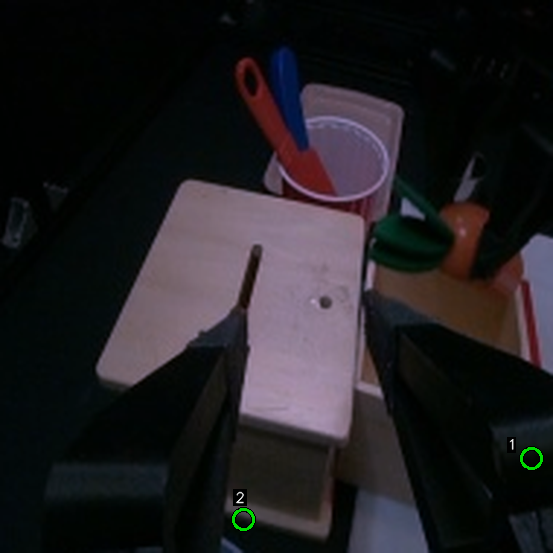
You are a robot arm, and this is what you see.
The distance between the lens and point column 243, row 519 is 0.317 m.
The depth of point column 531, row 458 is 0.059 m.
